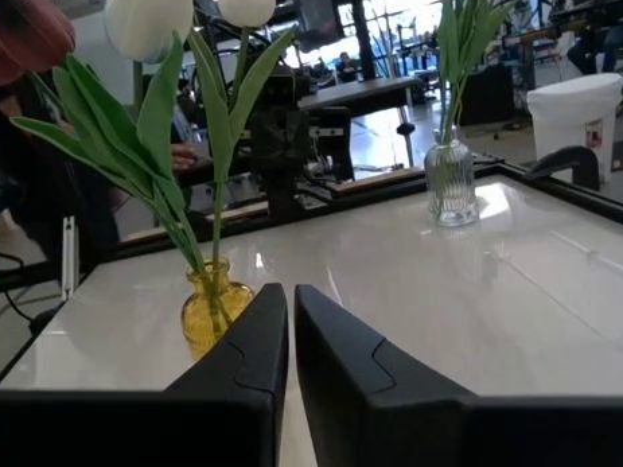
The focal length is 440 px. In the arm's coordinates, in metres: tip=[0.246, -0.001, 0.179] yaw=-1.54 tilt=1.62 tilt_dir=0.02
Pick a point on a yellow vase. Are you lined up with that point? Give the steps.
Yellow vase: at (217, 303)
Where the gripper would land if it went straight down: below the picture
Error right in the picture ~ -0.060 m
Error up in the picture ~ 0.192 m
Picture right, in the arm's axes = (cos(yaw), sin(yaw)) = (cos(-1.54), sin(-1.54)) = (0.031, -1.000)
Picture up, in the arm's axes = (-sin(yaw), cos(yaw)) = (1.000, 0.031)
Move = error right * picture right + error up * picture up = -0.060 * (0.031, -1.000) + 0.192 * (1.000, 0.031) = (0.190, 0.066) m
Target = tip + move = (0.246, -0.001) + (0.190, 0.066) = (0.436, 0.065) m
Length of the move = sqrt(0.190**2 + 0.066**2) = 0.201 m
Lined up (within 0.02 m)? 0.201 >= 0.02, so no
